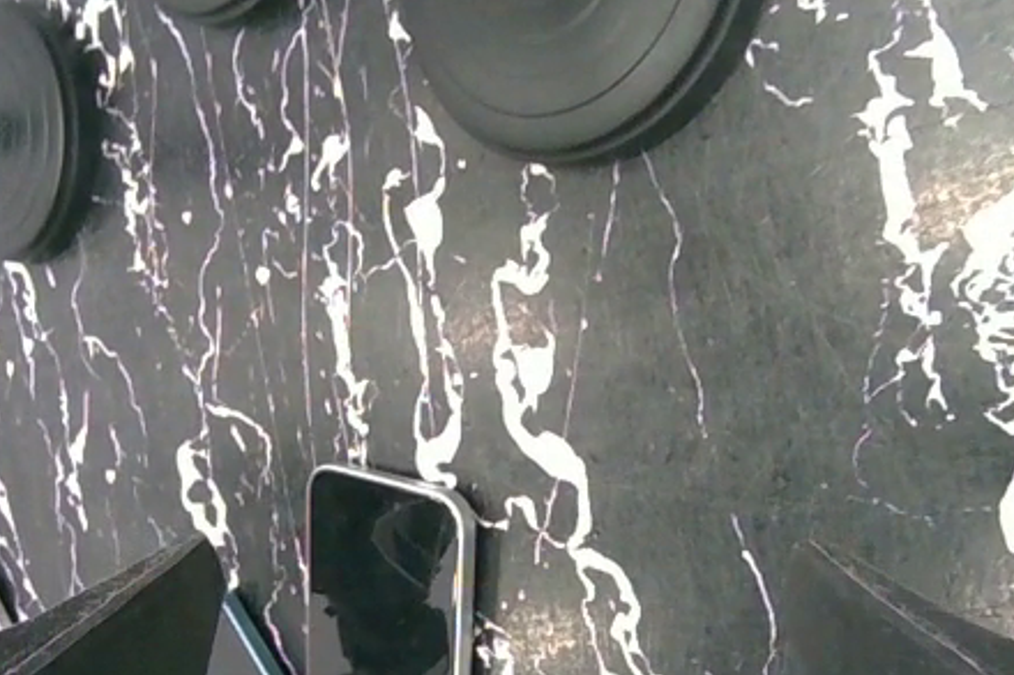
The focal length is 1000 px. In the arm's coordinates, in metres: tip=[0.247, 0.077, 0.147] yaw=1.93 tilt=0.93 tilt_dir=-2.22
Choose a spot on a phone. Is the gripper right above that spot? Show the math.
Phone: pixel (390, 526)
Where the gripper would land: (812, 460)
Offset right in the image ≈ -0.139 m
Offset up in the image ≈ -0.033 m
Image right, in the arm's axes = (cos(yaw), sin(yaw)) = (cos(1.93), sin(1.93)) = (-0.352, 0.936)
Image up, in the arm's axes = (-sin(yaw), cos(yaw)) = (-0.936, -0.352)
Move = offset right × image right + offset up × image up = -0.139 × (-0.352, 0.936) + (-0.033) × (-0.936, -0.352) = (0.080, -0.118) m
Goal = tip + move = (0.247, 0.077) + (0.080, -0.118) = (0.327, -0.041) m
Length of the move = √(0.080² + (-0.118)²) = 0.143 m
Lined up (within 0.02 m)? 0.143 ≥ 0.02, so no
